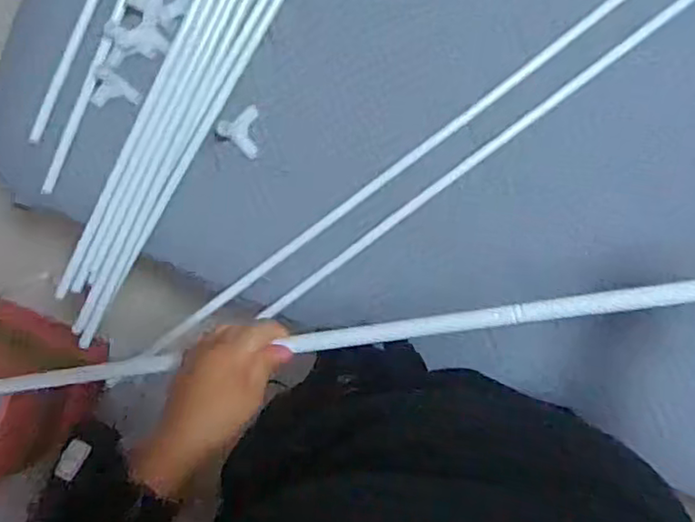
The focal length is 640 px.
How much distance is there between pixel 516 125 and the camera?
2.727 ft

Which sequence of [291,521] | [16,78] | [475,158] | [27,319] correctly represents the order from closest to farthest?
[291,521]
[475,158]
[16,78]
[27,319]

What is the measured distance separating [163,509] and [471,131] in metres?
0.605

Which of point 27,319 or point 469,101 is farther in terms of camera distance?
point 27,319

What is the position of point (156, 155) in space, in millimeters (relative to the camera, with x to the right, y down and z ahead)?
(-265, -147, 884)

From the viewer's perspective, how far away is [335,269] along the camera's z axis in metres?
0.882

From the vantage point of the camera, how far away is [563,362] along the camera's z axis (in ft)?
3.185

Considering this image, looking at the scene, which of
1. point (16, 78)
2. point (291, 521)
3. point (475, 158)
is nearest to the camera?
point (291, 521)

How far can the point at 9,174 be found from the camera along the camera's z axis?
95.6 cm

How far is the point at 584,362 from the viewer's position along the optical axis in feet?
3.207

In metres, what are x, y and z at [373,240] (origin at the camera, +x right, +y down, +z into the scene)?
(0.036, -0.028, 0.876)

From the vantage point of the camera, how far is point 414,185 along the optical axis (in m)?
0.868

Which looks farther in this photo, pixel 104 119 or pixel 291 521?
pixel 104 119

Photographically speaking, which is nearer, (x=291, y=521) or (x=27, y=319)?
(x=291, y=521)

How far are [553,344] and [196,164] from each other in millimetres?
591

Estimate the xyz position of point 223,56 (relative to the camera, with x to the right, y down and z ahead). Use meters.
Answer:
(-0.168, -0.277, 0.864)

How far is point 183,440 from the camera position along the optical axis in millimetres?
472

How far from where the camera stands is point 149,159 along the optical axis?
88.4 centimetres

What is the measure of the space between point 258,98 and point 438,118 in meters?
0.248

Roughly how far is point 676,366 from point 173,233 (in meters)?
0.783

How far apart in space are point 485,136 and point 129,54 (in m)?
0.494

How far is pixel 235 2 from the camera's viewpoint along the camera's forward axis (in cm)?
85.5

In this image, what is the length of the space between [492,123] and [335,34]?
0.247 meters
